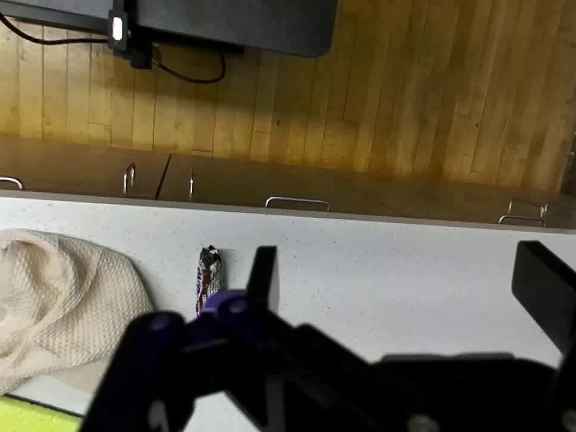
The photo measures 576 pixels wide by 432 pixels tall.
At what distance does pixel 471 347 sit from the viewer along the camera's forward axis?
0.689 meters

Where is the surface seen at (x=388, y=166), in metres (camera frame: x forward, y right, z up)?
(1.454, 0.337, 0.165)

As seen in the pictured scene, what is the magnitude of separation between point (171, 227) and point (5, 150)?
528 millimetres

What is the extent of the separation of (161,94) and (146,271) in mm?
837

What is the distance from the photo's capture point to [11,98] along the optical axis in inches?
46.91

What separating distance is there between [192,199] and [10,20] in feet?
2.935

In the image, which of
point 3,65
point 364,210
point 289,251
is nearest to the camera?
point 289,251

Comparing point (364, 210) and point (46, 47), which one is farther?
point (46, 47)

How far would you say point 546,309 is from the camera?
135 mm

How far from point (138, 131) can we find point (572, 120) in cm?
148.6

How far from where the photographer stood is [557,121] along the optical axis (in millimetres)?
1538

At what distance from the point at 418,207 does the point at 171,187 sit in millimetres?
421

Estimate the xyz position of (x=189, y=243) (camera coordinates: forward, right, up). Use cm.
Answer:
(54.9, -12.0, -3.4)

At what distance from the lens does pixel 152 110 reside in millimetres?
1260

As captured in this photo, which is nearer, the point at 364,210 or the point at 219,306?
the point at 219,306

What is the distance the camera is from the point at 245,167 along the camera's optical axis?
1117 millimetres

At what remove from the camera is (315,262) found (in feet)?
1.950

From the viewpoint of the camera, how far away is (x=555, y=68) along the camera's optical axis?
1488 mm

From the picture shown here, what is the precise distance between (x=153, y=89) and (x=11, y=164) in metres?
0.616

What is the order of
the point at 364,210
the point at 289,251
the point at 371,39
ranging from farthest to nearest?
the point at 371,39 → the point at 364,210 → the point at 289,251

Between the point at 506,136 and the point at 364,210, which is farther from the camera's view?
the point at 506,136

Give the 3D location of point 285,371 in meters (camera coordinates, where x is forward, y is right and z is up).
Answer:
(0.091, 0.000, -0.032)

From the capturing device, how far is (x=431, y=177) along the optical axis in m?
1.497
